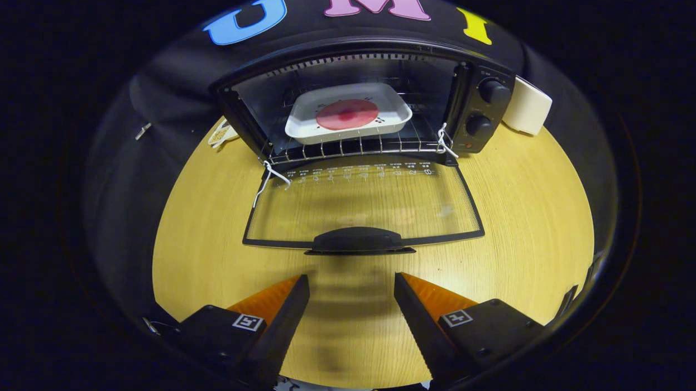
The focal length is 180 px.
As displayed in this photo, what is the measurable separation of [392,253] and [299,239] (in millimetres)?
103

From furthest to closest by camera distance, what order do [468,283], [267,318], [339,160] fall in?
1. [339,160]
2. [468,283]
3. [267,318]

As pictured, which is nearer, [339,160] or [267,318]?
[267,318]

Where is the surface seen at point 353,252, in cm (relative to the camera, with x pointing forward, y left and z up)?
(17.7, -0.5, -6.7)

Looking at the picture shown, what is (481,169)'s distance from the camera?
0.673 feet

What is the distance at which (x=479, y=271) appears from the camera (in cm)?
13.1

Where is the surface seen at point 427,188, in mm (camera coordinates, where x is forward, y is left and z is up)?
(203, -96, 11)

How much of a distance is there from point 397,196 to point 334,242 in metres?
0.093

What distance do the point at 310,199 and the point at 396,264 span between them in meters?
0.132

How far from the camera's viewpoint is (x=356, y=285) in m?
0.151

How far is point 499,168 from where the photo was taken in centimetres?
19.9

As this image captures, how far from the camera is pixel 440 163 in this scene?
0.224 meters

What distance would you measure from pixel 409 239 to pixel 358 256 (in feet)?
0.184

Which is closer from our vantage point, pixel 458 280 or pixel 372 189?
pixel 458 280

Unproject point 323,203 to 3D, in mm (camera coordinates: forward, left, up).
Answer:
(215, 30, -11)

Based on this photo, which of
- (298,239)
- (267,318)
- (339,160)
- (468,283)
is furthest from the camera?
(339,160)

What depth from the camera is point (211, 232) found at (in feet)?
0.720

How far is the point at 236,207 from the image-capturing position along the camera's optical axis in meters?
0.241

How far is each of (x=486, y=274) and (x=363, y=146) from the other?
22.5 centimetres

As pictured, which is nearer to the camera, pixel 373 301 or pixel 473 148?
pixel 373 301

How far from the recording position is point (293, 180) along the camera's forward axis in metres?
0.248

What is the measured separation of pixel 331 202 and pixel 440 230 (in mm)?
129

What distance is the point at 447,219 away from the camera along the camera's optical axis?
17.4 cm
